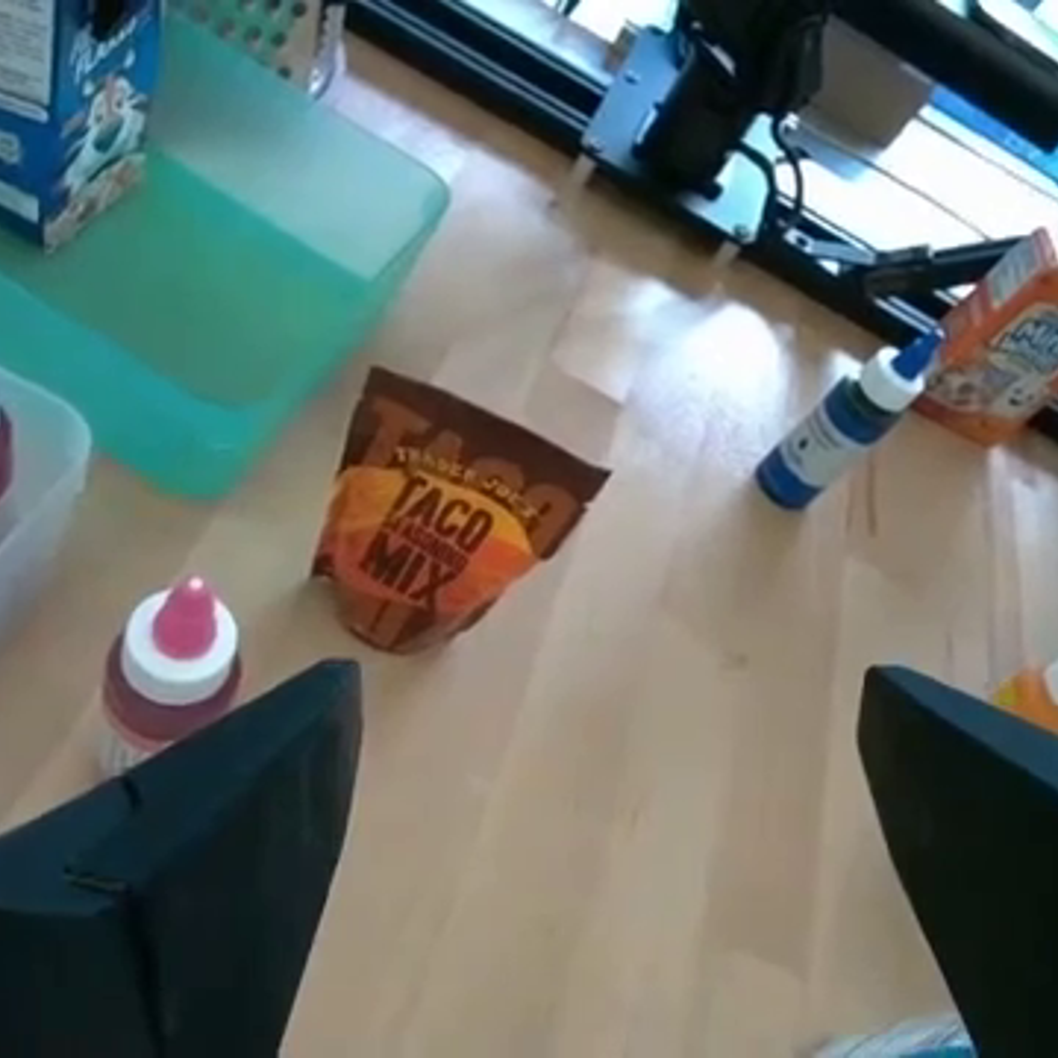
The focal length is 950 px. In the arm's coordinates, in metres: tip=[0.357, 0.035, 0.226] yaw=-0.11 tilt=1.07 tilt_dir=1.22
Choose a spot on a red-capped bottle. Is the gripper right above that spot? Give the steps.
Red-capped bottle: at (174, 659)
Going straight down, the gripper lands at: (239, 1053)
Error right in the image ≈ -0.046 m
Error up in the image ≈ 0.068 m
Image right, in the arm's axes = (cos(yaw), sin(yaw)) = (cos(-0.11), sin(-0.11)) = (0.994, -0.110)
Image up, in the arm's axes = (-sin(yaw), cos(yaw)) = (0.110, 0.994)
Move = error right · image right + error up · image up = -0.046 · (0.994, -0.110) + 0.068 · (0.110, 0.994) = (-0.038, 0.073) m
New position = tip + move = (0.357, 0.035) + (-0.038, 0.073) = (0.319, 0.108) m
Distance to move = √((-0.038)² + 0.073²) = 0.082 m
Lined up (within 0.02 m)? 0.082 ≥ 0.02, so no
